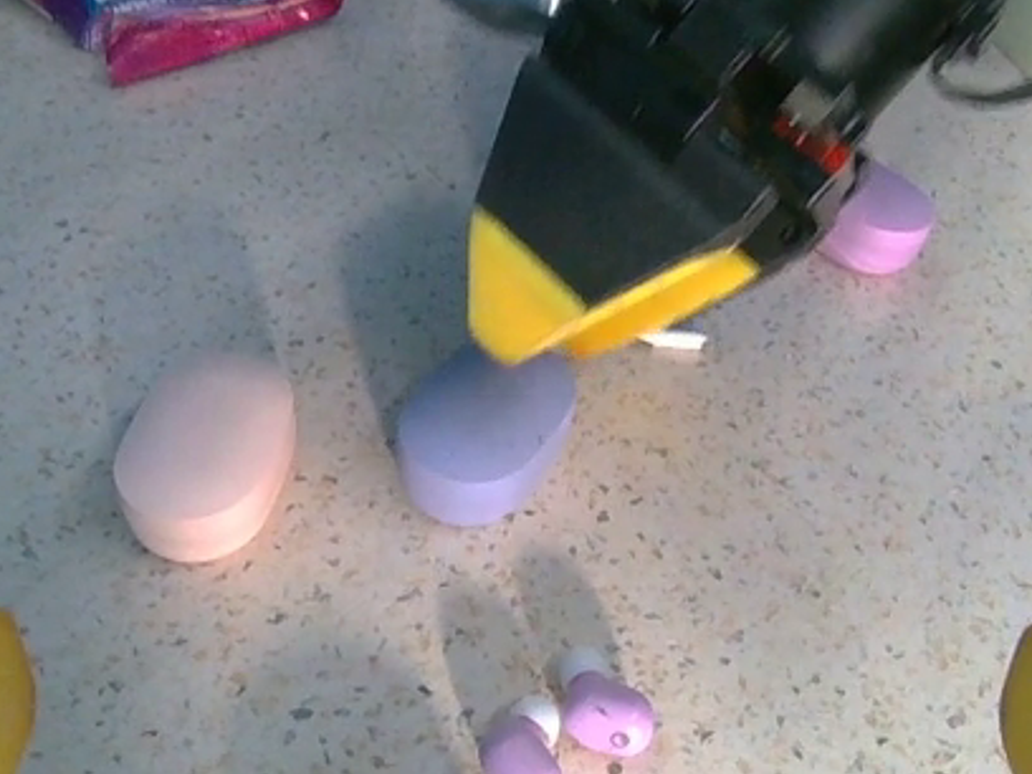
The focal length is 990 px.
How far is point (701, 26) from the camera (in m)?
0.211
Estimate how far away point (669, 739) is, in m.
0.234
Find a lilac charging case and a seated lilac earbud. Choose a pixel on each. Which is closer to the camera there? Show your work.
Lilac charging case: at (486, 426), depth ≈ 26.7 cm
Seated lilac earbud: at (610, 717), depth ≈ 22.3 cm
Comparison: 22.3 < 26.7
Answer: seated lilac earbud
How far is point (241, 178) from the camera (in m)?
0.382
